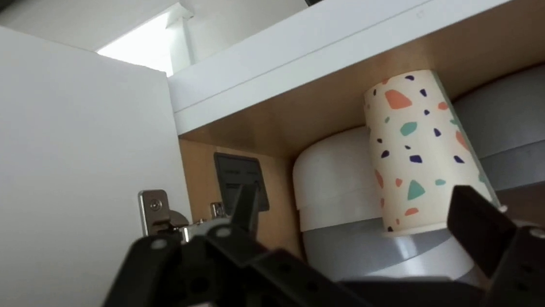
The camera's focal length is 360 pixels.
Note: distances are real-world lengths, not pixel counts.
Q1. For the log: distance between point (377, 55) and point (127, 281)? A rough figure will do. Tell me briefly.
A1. Somewhere around 19 centimetres.

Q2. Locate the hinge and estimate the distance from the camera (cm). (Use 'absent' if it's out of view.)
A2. (157, 212), 23 centimetres

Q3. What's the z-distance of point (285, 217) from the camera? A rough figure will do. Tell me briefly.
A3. Looks like 41 centimetres.

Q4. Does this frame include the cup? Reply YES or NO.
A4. YES

